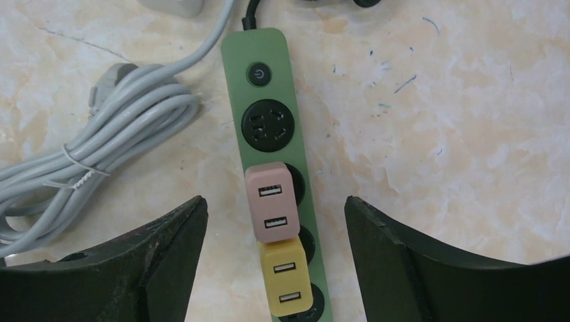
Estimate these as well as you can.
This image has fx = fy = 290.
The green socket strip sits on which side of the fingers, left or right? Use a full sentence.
To reach the green socket strip, the hand has to go left.
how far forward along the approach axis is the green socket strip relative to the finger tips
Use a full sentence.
In the gripper's forward direction, the gap from the tips to the green socket strip measures 106 mm.
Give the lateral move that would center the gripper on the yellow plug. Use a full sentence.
Lining my fingers up with the yellow plug takes a sideways move of 2 mm right.
